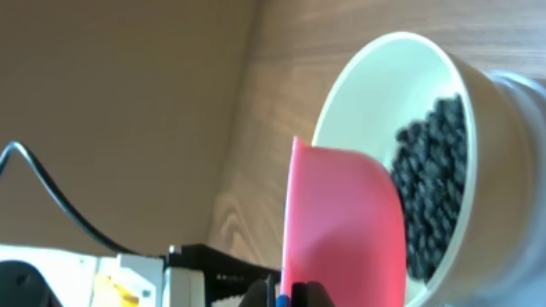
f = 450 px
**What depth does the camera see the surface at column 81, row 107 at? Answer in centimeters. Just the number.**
92.5

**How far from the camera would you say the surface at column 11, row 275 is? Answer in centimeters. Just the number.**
28.2

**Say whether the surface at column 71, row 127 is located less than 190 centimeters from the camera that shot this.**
Yes

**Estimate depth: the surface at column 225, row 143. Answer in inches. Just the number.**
39.8

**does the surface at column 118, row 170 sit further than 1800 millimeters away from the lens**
No

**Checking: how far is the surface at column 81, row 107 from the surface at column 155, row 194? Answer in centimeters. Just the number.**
24.1

